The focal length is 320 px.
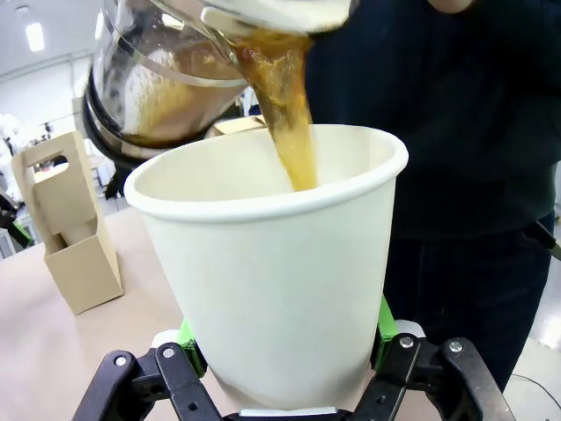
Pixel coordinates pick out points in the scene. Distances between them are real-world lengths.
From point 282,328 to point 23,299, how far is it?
1.799 feet

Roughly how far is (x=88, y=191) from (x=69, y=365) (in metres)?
0.252

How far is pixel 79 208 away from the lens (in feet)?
1.356

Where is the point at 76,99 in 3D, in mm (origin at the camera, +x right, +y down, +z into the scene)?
(-3794, -2102, 4888)

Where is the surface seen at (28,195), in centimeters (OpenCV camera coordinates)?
(-34.2, -2.2, 34.1)

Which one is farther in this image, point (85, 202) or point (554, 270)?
point (554, 270)

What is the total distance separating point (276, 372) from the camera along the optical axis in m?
0.085

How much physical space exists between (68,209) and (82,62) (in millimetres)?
6198

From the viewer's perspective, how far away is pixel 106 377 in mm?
79

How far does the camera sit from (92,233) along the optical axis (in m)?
0.442

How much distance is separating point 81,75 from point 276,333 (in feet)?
21.542

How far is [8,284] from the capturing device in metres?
0.449

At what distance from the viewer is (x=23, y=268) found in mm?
510

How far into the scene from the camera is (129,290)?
1.326ft

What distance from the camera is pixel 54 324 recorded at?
336 mm

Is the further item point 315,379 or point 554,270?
point 554,270

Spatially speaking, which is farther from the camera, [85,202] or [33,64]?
[33,64]

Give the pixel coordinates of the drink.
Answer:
[284,96]
